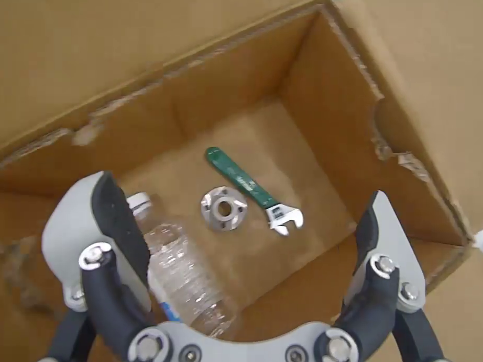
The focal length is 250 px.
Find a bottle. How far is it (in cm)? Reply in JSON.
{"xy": [182, 268], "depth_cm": 30.5}
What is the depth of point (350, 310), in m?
0.071
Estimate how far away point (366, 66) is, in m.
0.194
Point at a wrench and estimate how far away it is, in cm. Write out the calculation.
Position in the image: (248, 190)
Opposite edges: (206, 158), (298, 228)
Apparent span = √((298 − 206)² + (228 − 158)²) = 116 px
True span ≈ 15.3 cm
Depth = focal length × true span / apparent span = 250 × 15.3 / 116 = 33.0 cm
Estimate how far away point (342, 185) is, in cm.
32.5
